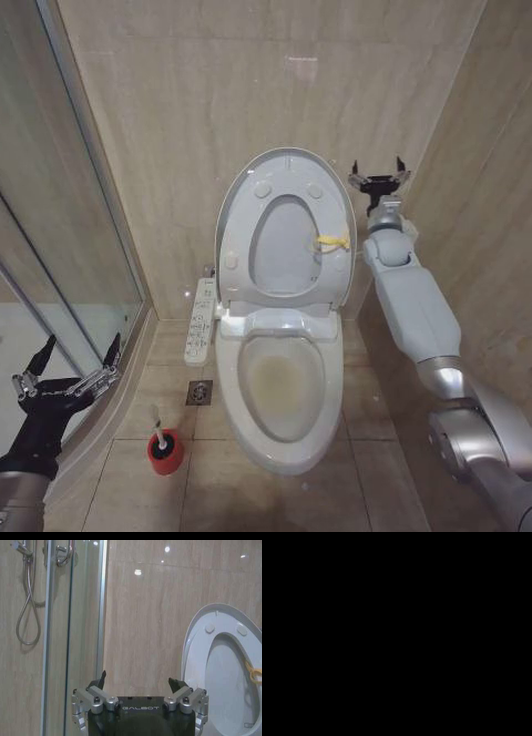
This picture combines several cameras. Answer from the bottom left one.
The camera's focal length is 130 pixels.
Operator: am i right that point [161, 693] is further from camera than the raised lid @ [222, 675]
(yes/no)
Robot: yes
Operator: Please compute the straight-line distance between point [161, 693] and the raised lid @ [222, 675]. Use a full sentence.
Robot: The direct distance between point [161, 693] and the raised lid @ [222, 675] works out to 37.0 cm.
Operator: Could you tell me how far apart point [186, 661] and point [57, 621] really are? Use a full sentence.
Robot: The Euclidean distance from point [186, 661] to point [57, 621] measures 48.3 cm.
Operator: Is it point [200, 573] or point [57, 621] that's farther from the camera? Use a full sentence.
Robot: Comparing how far point [200, 573] and point [57, 621] are from the camera, the farther is point [200, 573].
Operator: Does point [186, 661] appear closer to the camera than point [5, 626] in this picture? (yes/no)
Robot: yes
